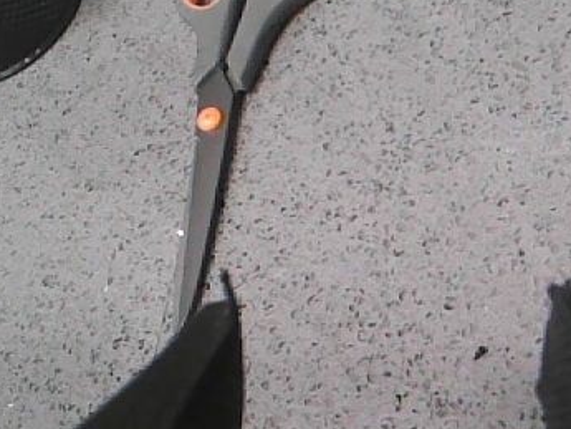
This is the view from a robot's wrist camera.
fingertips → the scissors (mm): 239
